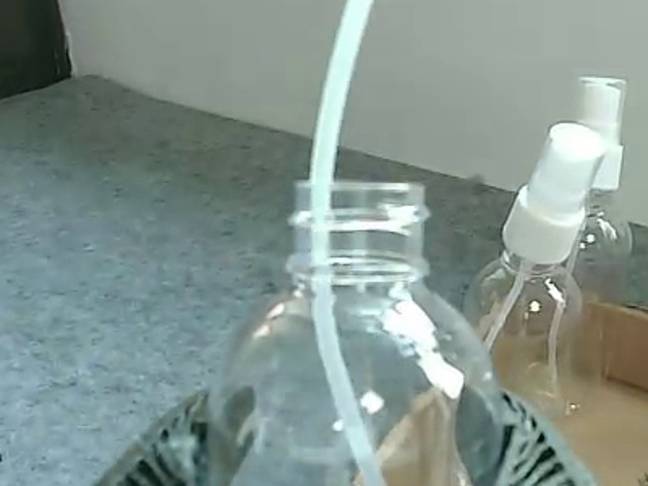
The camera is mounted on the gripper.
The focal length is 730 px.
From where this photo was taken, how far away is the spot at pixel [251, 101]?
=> 0.632 metres.
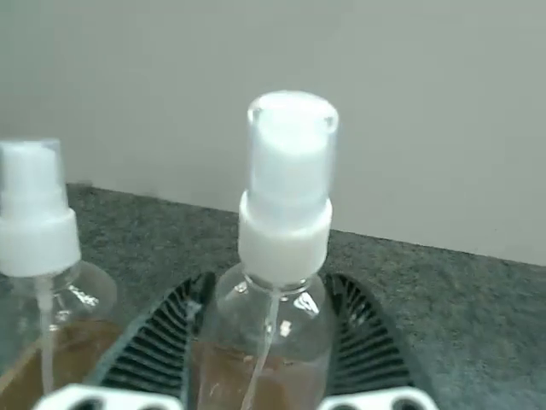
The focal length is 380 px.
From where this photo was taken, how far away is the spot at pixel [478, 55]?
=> 0.239 metres.
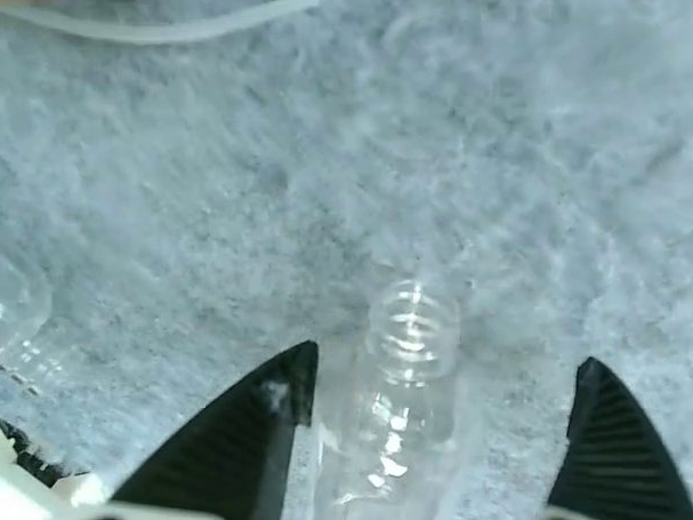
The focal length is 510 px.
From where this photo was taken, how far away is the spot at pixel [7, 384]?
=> 0.206 metres.
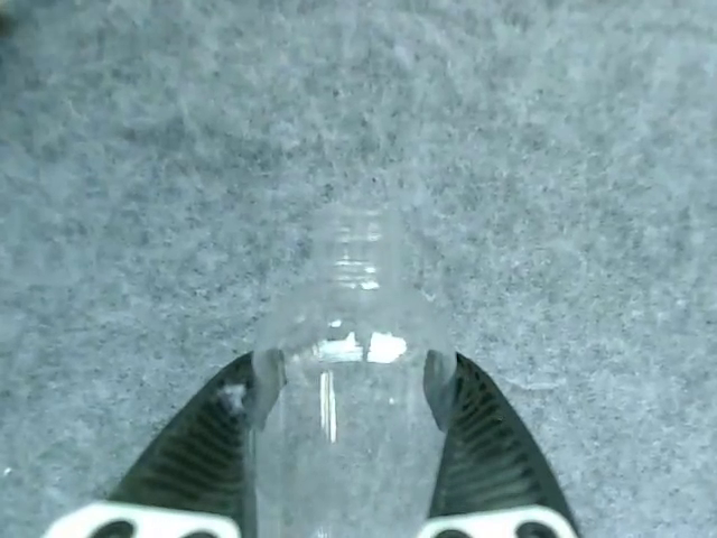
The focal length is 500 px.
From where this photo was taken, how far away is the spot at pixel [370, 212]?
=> 0.147 metres.
